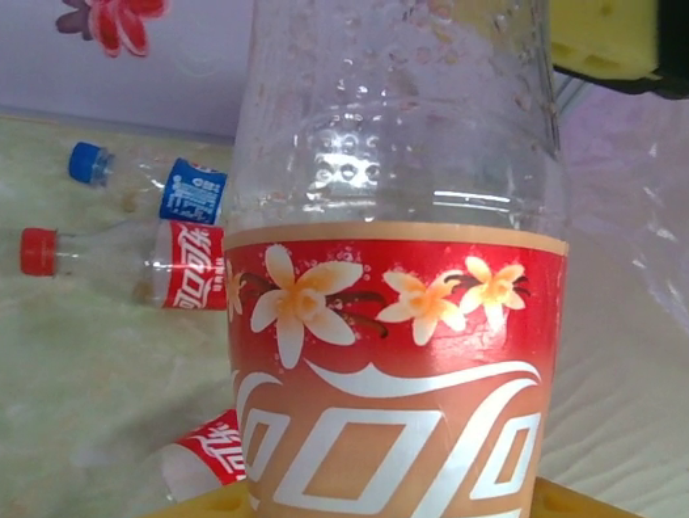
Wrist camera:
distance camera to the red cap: 12.3 inches
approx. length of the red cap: 1.1 inches
